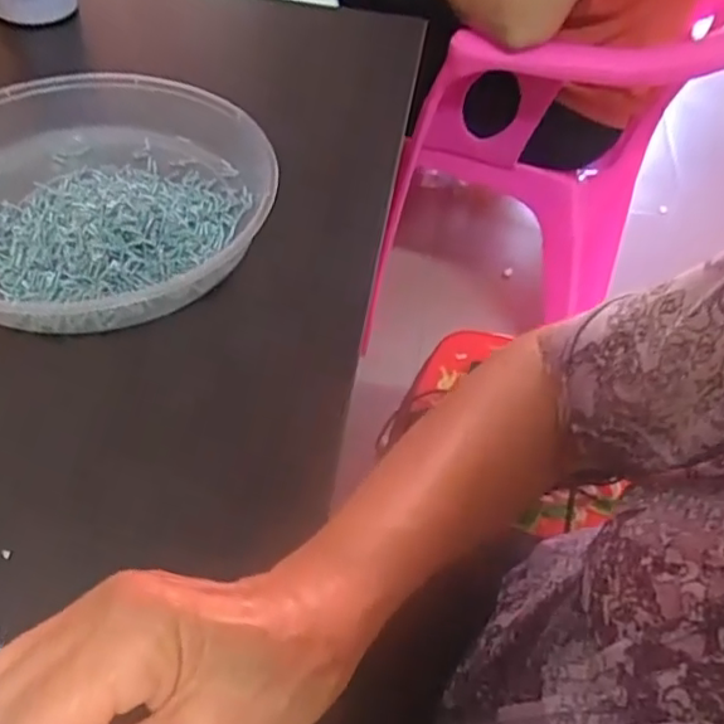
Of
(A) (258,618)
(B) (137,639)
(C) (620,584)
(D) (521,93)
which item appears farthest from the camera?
(D) (521,93)

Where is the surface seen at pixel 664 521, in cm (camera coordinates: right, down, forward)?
(11.6, 6.2, 27.7)

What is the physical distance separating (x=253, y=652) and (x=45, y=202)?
370 millimetres

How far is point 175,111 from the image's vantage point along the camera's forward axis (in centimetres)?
52.2

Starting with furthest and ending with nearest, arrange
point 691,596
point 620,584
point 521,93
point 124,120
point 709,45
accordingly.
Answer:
point 521,93 > point 709,45 > point 124,120 > point 620,584 > point 691,596

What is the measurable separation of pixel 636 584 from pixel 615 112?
100.6 centimetres

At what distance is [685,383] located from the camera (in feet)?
0.916

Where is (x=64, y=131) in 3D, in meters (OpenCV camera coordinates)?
(-0.221, -0.170, 0.528)

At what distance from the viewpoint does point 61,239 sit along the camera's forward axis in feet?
1.397

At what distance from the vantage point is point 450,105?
1.045 metres

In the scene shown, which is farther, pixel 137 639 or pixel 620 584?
pixel 620 584

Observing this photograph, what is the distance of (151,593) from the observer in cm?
19.7

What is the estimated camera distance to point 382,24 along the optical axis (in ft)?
2.304

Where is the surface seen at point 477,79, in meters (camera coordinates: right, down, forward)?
(0.153, -0.374, 0.977)

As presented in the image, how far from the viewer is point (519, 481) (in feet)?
1.044

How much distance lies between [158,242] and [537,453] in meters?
0.261

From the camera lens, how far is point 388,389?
1377mm

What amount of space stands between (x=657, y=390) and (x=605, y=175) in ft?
3.370

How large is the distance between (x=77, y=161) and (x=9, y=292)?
0.453ft

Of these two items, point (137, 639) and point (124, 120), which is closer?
point (137, 639)

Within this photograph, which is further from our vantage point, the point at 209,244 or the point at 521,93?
the point at 521,93

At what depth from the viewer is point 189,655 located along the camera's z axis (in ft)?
0.639

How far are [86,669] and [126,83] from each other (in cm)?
45.4
